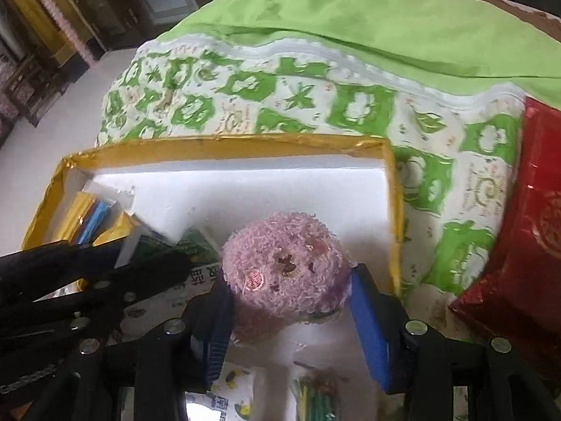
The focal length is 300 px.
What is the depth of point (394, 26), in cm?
20.8
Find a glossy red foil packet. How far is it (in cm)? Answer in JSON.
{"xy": [527, 298], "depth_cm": 10.3}
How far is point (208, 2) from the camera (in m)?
1.122
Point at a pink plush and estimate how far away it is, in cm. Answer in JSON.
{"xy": [286, 270], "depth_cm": 10.2}
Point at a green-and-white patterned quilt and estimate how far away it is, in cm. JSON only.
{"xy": [267, 59], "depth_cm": 22.6}
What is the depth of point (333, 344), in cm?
13.4
